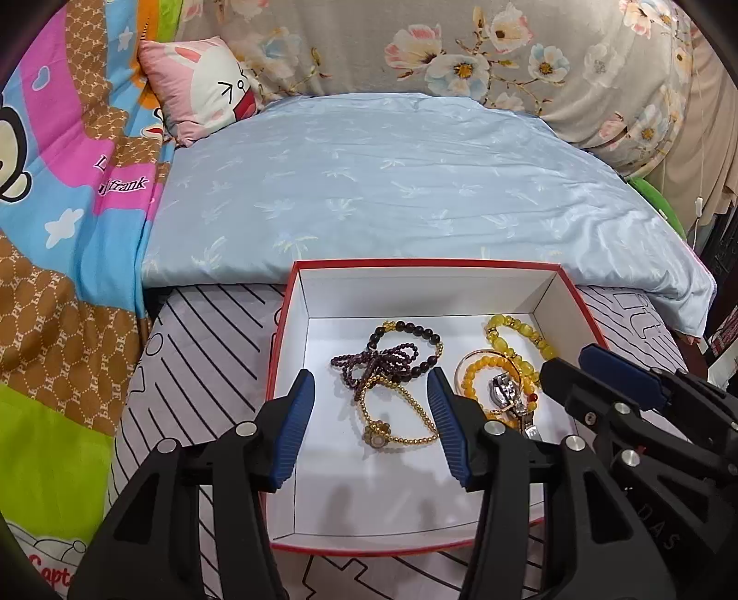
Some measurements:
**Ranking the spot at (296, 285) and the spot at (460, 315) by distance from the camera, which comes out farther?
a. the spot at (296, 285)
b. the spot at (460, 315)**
b

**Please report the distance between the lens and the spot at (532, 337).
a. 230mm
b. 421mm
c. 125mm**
a

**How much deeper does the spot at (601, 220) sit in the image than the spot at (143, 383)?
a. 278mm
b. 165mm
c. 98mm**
b

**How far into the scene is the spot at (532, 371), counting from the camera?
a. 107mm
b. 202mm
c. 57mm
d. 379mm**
b

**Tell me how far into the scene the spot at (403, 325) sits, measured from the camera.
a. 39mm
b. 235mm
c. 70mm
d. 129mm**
b

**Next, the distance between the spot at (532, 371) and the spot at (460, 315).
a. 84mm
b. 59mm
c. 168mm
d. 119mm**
a

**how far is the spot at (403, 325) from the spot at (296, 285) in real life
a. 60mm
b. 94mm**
b

